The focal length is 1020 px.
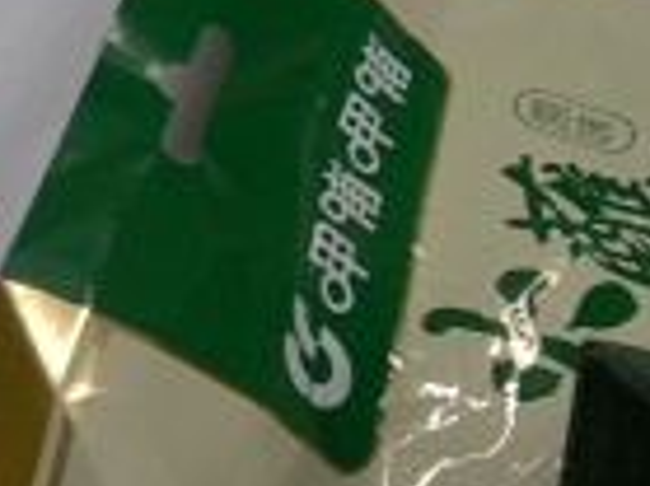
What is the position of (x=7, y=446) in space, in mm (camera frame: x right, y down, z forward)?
(-28, 18, 86)

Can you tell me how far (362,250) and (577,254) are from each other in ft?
0.094

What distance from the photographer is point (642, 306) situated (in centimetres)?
14.0

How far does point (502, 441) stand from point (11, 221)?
0.069 meters

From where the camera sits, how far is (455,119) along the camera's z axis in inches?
6.14

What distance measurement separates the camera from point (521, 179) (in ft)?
0.492

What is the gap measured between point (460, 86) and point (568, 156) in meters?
0.019

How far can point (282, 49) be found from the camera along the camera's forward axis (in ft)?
0.459

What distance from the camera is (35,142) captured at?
0.469 ft

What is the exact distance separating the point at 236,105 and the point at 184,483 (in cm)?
5.1

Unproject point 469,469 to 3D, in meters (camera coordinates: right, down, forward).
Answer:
(0.016, 0.026, 0.122)

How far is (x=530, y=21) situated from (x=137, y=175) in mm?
82

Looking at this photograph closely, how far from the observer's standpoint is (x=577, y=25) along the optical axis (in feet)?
0.570

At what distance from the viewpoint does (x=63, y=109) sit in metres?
0.147

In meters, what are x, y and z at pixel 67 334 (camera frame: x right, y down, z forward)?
(-0.025, 0.009, 0.098)

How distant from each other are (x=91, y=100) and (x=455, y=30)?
7.0 centimetres

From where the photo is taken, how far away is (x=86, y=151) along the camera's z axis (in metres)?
0.112

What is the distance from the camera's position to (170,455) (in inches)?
3.84
